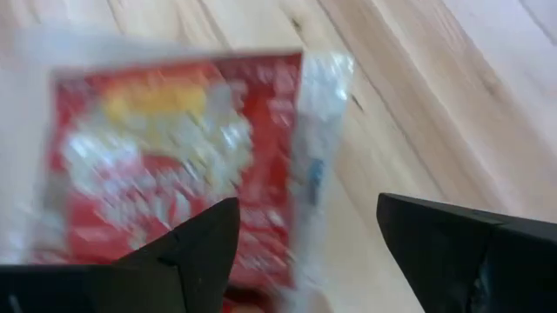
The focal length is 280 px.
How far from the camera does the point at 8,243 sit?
230mm

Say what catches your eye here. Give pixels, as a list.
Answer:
- bag (165,165)

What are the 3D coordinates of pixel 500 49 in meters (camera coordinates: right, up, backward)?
(0.155, 0.078, -0.197)

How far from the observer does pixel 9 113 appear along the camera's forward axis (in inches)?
10.48

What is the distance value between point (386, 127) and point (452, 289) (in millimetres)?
149

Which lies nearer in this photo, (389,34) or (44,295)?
(44,295)

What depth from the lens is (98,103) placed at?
6.53 inches

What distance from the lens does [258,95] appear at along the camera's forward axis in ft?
0.473

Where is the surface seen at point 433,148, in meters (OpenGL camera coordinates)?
(0.104, 0.008, -0.191)

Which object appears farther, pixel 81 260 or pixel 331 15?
pixel 331 15

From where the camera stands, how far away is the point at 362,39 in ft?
0.712

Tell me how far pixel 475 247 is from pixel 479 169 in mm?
151

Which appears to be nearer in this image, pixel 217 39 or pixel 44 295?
pixel 44 295

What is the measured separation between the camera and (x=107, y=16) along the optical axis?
0.886ft

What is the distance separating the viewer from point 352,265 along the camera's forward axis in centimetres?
18.4

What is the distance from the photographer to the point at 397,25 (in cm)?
21.4

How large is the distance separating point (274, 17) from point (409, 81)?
121 millimetres

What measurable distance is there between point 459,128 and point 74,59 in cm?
33.6
